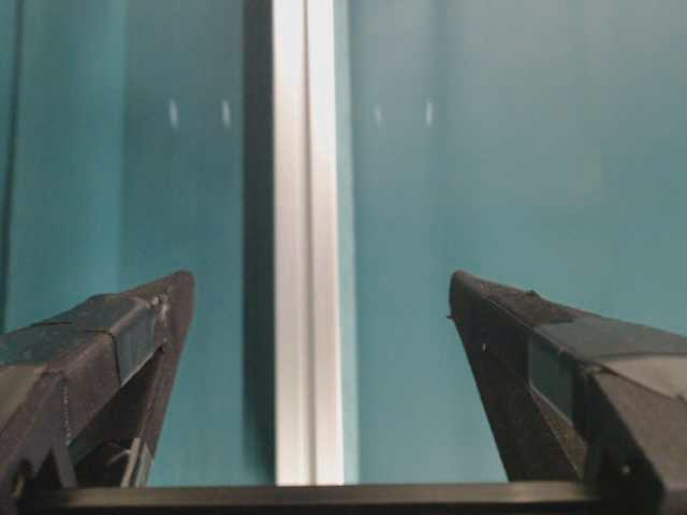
<question>Give the 3D distance separating the rail located at [308, 269] and the point at [276, 265]. Use mm.</question>
<answer>18 mm</answer>
<question>I'd like the distance from the camera to the point at [276, 265]. Use mm.</question>
<answer>373 mm</answer>
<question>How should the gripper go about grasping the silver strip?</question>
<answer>Keep one finger on each side of the strip and close gently on its long edges.</answer>
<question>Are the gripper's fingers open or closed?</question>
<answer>Open</answer>
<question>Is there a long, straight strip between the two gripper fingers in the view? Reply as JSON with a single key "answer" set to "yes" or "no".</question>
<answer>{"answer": "yes"}</answer>
